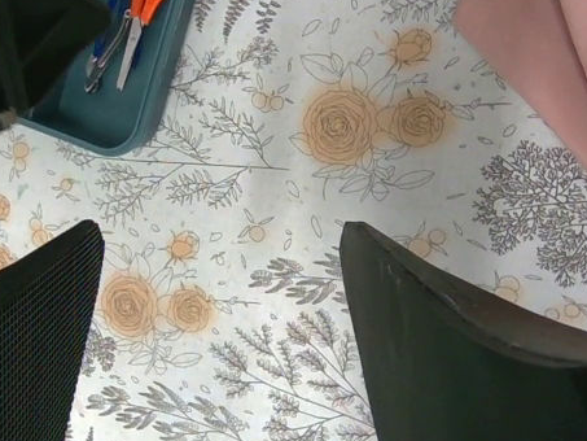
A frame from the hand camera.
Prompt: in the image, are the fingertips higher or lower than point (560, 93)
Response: The fingertips are lower in the image.

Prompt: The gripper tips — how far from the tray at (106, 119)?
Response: It measures 8.8 in.

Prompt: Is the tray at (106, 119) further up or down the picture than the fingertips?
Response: In the picture, the tray at (106, 119) appears further up.

